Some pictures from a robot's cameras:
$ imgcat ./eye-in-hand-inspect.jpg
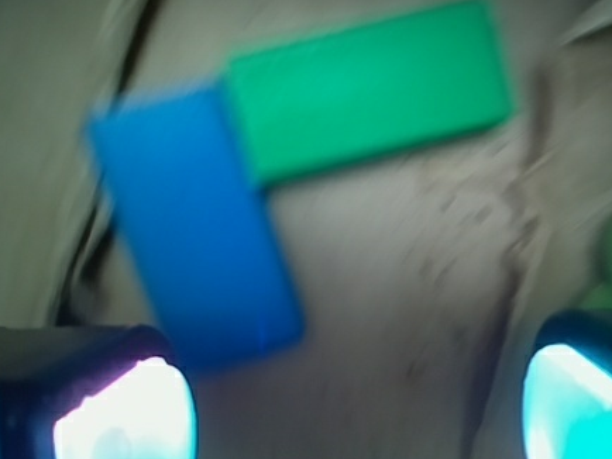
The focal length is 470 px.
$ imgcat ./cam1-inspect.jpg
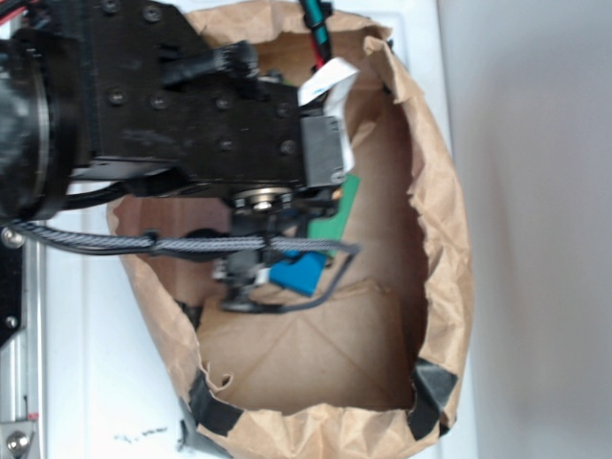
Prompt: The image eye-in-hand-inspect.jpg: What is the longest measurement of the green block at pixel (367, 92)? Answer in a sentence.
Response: It's 2.3in long.

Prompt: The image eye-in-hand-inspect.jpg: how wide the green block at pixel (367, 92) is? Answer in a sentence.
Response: I'd put it at 1.1in.

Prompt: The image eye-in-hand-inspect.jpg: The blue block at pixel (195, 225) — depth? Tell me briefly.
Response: 3.7in or so.

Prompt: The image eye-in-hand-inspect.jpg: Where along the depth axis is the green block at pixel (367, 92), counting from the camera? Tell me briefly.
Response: Roughly 3.9in from the viewpoint.

